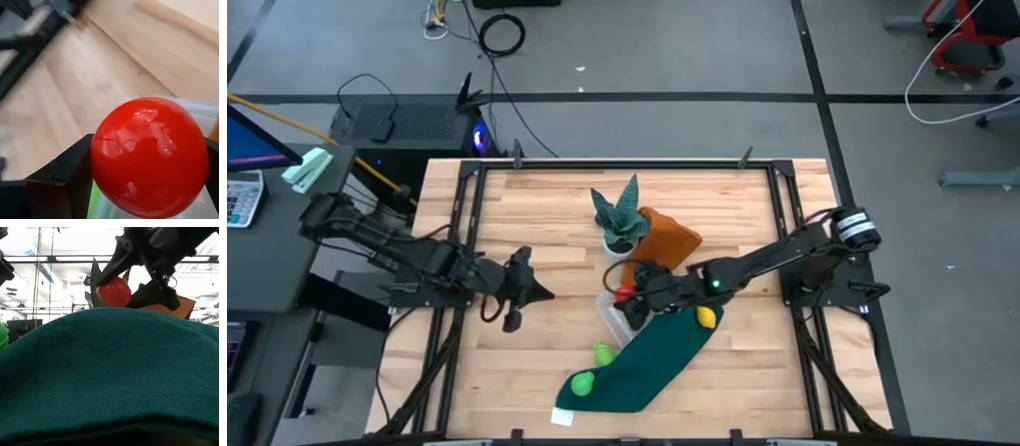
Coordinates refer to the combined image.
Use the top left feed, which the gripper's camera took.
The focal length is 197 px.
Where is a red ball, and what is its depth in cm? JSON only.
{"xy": [146, 154], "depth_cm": 7.6}
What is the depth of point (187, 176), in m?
0.078
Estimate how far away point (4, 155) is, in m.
0.407
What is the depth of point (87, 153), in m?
0.083
